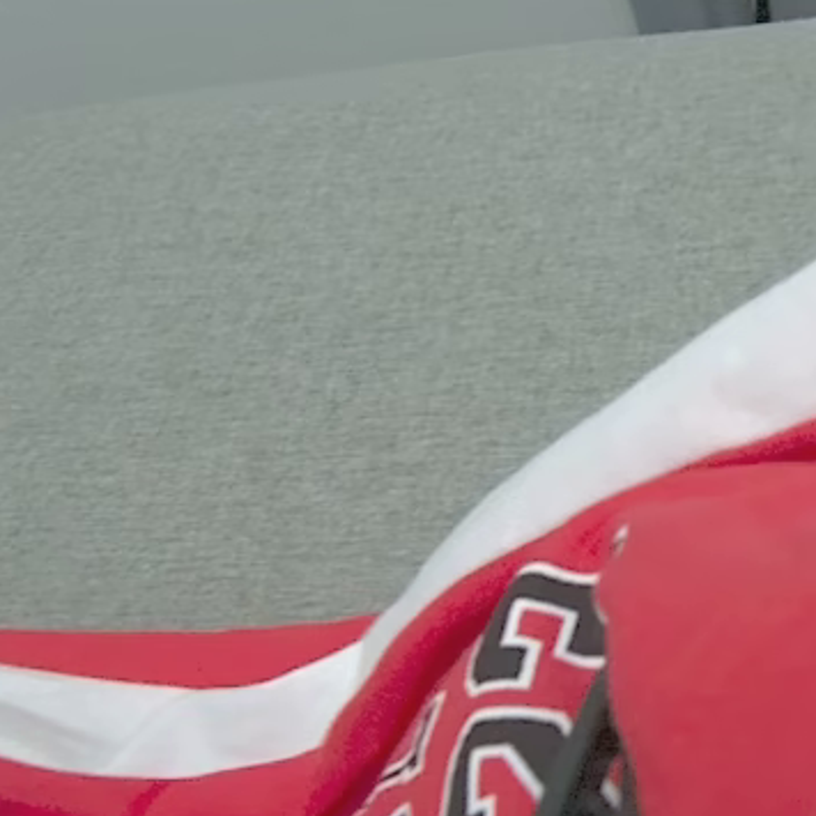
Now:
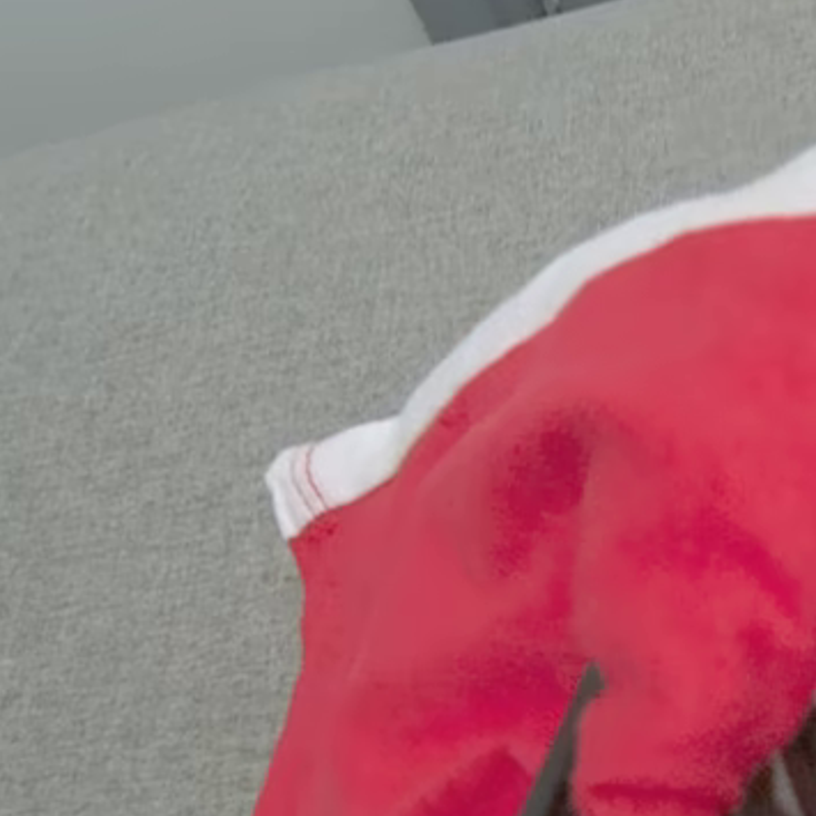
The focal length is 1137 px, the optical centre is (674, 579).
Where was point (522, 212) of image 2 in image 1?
[785, 254]
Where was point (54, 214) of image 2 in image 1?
[287, 174]
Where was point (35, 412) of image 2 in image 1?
[274, 392]
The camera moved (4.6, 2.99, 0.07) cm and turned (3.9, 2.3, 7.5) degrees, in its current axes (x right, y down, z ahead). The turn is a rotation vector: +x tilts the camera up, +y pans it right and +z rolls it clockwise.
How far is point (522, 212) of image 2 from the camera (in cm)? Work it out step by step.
Match in image 1: (785, 254)
Lens distortion: small
Without the rotation = (785, 254) rotated by (-3.9, -2.3, -7.5) degrees = (700, 328)
Disparity in x = 700 - 522 = 178 px
Pixels from centre = 700 - 674 = 26 px
Depth = (focal length * move right - pixels from centre * move ahead) / disparity = (1137 * 4.6 - 26 * 0.07) / 178 = (5230.2 - 1.82) / 178 = 5228.38 / 178 = 29.4 cm
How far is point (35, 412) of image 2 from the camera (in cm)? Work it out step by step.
Match in image 1: (274, 392)
Lens distortion: small
Without the rotation = (274, 392) rotated by (-3.9, -2.3, -7.5) degrees = (209, 525)
Disparity in x = 209 - 35 = 174 px
Pixels from centre = 209 - 674 = -465 px
Depth = (focal length * move right - pixels from centre * move ahead) / disparity = (1137 * 4.6 - (-465) * 0.07) / 174 = (5230.2 - (-32.55)) / 174 = 5262.75 / 174 = 30.2 cm
